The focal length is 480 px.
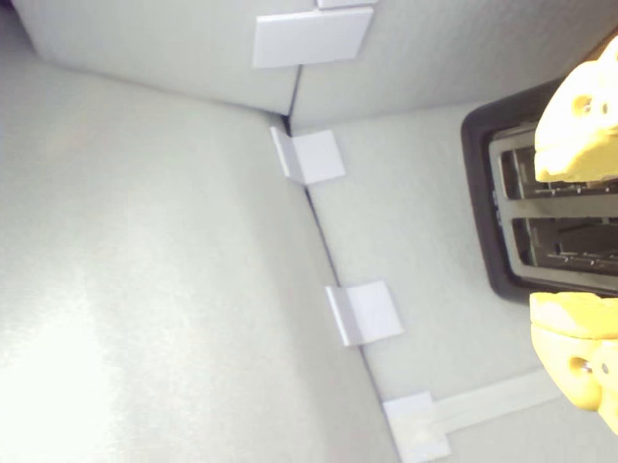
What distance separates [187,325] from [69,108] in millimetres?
225

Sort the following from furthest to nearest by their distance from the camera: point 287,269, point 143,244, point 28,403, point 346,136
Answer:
point 346,136, point 287,269, point 143,244, point 28,403

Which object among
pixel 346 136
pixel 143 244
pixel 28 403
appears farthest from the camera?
pixel 346 136

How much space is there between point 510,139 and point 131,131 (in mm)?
377

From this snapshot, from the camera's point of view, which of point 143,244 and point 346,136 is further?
point 346,136

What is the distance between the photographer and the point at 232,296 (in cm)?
44.7

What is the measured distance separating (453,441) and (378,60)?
447mm

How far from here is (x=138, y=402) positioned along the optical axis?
358mm

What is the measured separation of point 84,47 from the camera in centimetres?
43.6

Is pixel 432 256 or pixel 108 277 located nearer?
pixel 108 277

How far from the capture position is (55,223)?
38.5 centimetres

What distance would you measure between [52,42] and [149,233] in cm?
18.9

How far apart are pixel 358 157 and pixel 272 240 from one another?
0.20m

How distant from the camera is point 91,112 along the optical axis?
445 mm

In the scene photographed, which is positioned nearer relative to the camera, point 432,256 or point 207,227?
point 207,227

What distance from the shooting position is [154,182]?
17.80 inches

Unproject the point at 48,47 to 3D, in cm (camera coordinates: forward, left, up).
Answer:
(42.5, 23.3, 16.5)

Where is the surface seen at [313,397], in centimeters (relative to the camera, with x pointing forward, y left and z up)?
(45.6, -0.4, -15.8)

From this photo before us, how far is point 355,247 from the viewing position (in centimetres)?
61.7

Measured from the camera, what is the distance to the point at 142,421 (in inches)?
13.94

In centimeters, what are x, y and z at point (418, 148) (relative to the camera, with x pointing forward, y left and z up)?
(67.5, -15.0, 11.4)

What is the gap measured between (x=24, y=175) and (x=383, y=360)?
0.42 m

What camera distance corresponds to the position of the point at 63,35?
0.42 m
